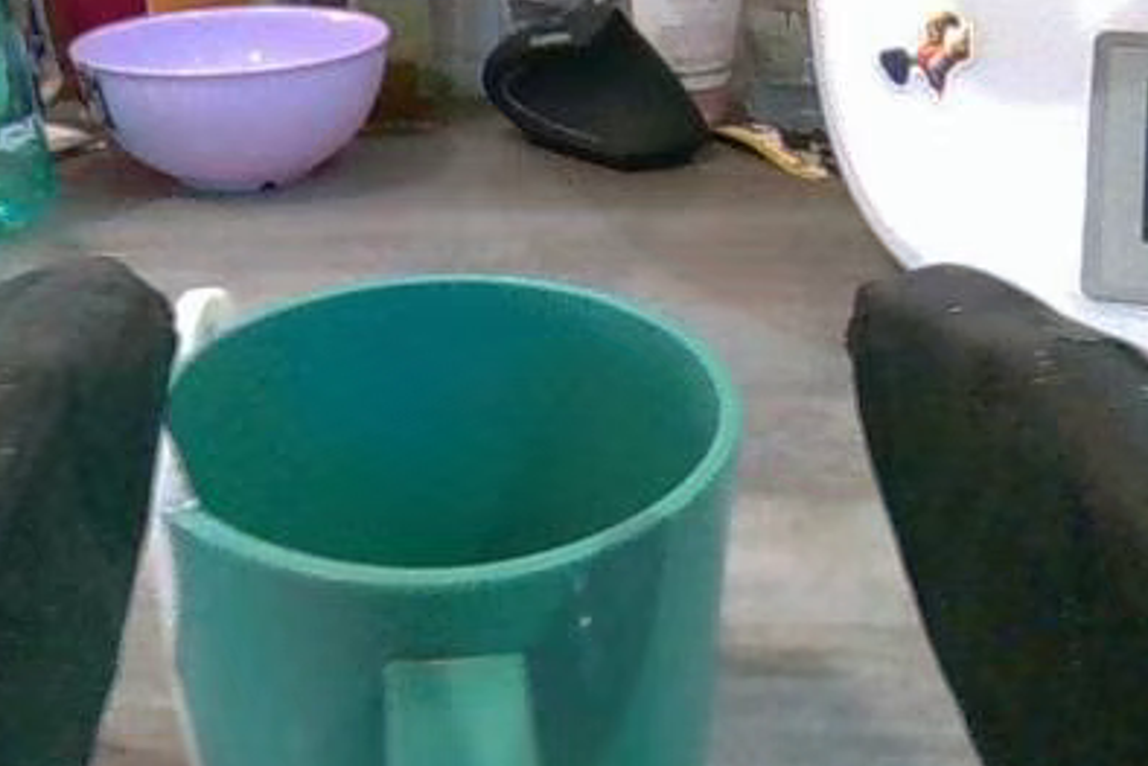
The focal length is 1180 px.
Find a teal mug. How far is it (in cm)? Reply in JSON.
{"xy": [450, 516], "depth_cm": 20.4}
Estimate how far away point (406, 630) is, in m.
0.124
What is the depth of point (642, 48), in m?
0.529
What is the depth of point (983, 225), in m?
0.333
